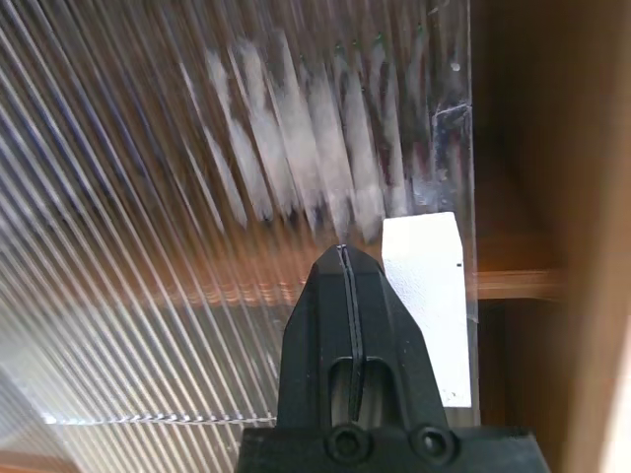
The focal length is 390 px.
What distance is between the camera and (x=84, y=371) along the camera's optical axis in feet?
0.707

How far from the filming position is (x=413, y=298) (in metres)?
0.102

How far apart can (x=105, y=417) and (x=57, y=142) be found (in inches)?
6.55

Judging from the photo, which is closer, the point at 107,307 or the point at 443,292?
the point at 443,292

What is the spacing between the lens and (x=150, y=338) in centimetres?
19.1

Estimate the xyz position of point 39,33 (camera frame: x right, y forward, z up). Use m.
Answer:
(-0.090, 0.129, 0.070)

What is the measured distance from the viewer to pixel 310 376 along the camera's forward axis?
65 mm

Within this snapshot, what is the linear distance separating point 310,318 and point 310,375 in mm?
13

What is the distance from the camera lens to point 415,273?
99mm

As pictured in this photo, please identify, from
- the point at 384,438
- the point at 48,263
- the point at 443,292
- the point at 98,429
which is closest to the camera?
the point at 384,438

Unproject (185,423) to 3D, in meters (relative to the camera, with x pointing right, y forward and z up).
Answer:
(-0.069, 0.219, -0.105)

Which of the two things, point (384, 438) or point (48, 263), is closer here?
point (384, 438)

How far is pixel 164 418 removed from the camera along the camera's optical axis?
0.219 m

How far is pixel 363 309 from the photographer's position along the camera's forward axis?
0.075m

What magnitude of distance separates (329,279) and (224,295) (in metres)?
0.094

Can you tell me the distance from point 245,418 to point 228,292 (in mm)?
84

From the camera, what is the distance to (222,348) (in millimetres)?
184

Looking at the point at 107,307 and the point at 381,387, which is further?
the point at 107,307

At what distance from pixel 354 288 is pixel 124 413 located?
8.03 inches

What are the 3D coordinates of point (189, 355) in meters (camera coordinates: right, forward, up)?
(-0.058, 0.190, -0.057)

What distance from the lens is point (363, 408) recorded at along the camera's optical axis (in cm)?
7.1

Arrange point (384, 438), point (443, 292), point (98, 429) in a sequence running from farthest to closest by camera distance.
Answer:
point (98, 429) > point (443, 292) > point (384, 438)

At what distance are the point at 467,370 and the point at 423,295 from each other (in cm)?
3.0
